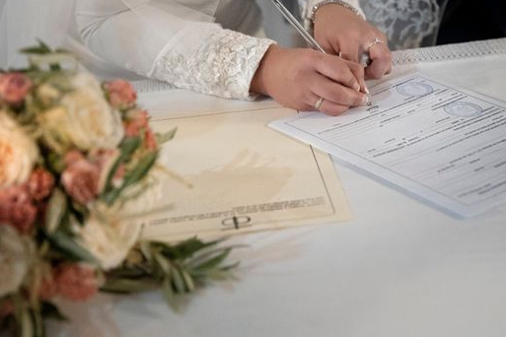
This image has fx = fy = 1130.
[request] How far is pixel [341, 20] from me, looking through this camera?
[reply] Approximately 4.1 feet.
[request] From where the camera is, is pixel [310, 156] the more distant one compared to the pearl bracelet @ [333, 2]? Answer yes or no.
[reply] No
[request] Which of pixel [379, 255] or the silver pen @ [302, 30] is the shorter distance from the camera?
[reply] It's pixel [379, 255].
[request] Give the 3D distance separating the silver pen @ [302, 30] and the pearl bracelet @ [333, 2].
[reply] Approximately 0.4 feet.
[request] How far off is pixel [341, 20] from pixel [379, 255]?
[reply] Roughly 1.4 feet.
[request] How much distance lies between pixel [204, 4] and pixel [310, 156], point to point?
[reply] 1.0 feet
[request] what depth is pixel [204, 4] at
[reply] About 4.1 feet from the camera.
